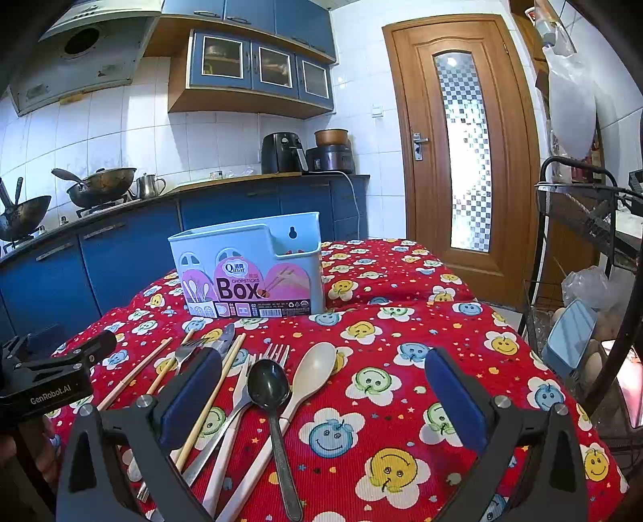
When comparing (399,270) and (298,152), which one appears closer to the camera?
(399,270)

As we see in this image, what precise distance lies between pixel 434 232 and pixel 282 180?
96.7 centimetres

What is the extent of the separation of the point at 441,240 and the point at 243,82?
147.4 cm

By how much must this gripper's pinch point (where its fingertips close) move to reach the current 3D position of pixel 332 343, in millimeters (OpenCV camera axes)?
(9, 22, 88)

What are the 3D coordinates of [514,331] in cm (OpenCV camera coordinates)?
(19.1, 5.3, 18.6)

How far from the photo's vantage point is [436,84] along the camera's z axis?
101.6 cm

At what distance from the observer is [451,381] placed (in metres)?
0.078

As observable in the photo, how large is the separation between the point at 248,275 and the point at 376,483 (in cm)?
23.2

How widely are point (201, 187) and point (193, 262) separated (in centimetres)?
61.5

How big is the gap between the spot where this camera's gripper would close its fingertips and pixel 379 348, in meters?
0.091

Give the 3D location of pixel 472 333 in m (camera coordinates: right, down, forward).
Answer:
(0.143, 0.052, 0.201)

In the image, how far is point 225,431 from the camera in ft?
0.424

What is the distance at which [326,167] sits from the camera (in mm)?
1449

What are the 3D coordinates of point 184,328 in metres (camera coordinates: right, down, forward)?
(-0.169, 0.061, 0.265)

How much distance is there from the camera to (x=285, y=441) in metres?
0.124

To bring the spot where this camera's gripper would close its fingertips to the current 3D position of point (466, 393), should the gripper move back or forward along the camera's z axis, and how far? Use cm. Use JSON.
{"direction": "back", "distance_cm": 6.1}

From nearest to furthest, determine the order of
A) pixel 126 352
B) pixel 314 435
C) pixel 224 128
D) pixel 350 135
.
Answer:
pixel 314 435 < pixel 126 352 < pixel 224 128 < pixel 350 135

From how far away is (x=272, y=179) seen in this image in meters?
1.004

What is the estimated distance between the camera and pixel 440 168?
124.3cm

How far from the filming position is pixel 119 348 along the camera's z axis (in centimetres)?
22.0

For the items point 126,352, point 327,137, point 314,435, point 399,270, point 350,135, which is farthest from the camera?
point 350,135

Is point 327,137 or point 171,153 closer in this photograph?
point 171,153

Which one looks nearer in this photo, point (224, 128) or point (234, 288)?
point (234, 288)

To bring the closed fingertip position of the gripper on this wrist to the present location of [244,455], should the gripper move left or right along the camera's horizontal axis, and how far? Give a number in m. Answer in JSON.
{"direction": "left", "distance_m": 0.047}

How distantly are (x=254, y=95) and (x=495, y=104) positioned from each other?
1.360 meters

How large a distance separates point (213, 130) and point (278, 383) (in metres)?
1.529

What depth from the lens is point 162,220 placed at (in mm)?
679
